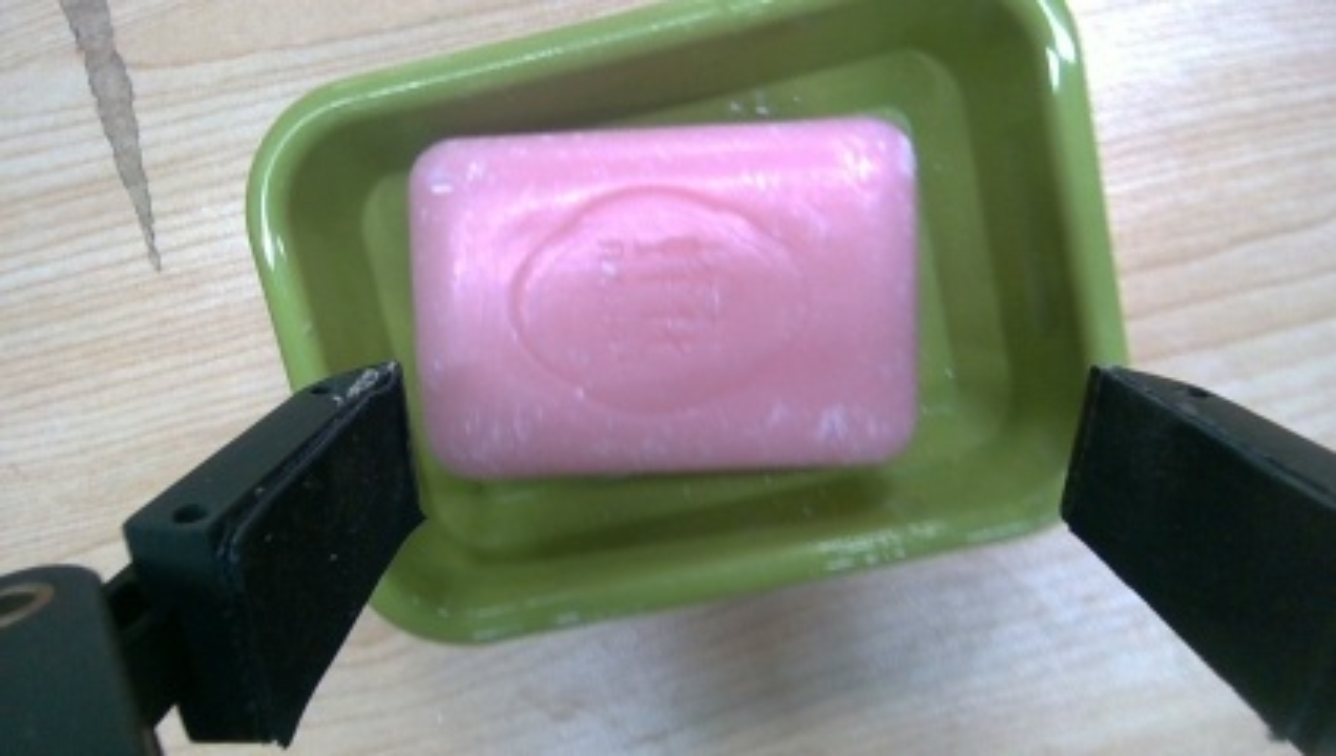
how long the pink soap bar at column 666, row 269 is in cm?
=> 7.3cm
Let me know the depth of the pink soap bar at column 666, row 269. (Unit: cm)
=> 9.7cm
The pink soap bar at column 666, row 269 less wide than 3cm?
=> No
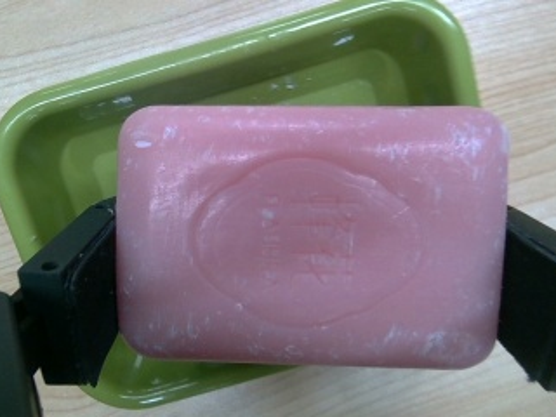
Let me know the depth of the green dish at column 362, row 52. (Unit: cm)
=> 11.3cm
